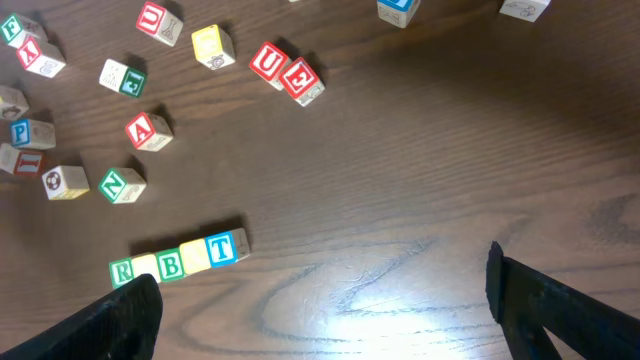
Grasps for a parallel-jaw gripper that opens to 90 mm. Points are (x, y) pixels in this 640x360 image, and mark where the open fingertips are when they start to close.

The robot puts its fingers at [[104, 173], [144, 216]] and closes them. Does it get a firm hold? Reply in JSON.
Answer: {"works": true}

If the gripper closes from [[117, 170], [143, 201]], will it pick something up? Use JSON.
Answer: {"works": true}

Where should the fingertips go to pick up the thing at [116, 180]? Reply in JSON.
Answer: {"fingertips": [[115, 208], [147, 164]]}

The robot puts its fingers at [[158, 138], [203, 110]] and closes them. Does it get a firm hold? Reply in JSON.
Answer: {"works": false, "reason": "finger_hits_object"}

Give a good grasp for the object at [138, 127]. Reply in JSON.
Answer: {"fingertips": [[136, 158], [178, 108]]}

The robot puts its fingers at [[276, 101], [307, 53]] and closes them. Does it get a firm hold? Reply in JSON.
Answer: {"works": true}

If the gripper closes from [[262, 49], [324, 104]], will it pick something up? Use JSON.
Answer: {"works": true}

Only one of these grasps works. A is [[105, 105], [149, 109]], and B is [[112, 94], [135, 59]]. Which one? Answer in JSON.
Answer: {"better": "B", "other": "slips"}

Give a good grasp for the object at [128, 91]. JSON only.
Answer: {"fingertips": [[126, 107], [132, 58]]}

